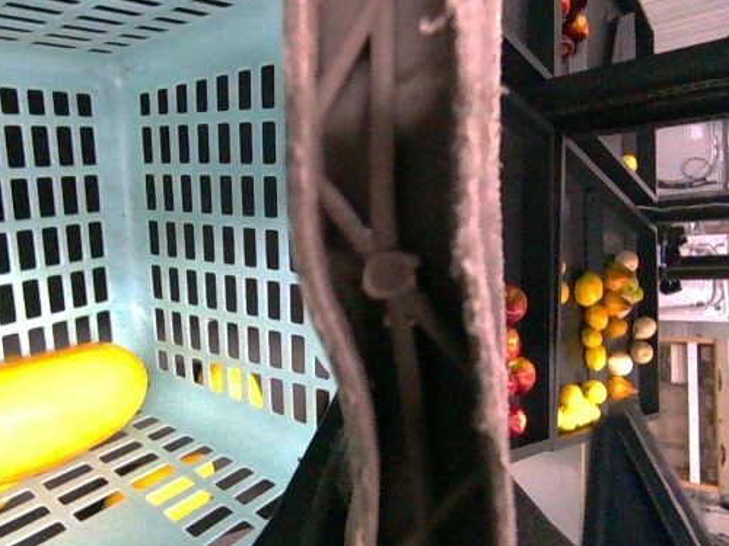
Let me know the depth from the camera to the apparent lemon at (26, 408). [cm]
26.5 cm
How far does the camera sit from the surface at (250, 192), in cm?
28.4 cm
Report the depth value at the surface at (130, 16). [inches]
9.5 in
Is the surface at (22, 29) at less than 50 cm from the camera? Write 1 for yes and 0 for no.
1
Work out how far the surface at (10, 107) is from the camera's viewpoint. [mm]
278 mm
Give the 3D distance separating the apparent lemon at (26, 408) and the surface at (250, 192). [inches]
5.8 in
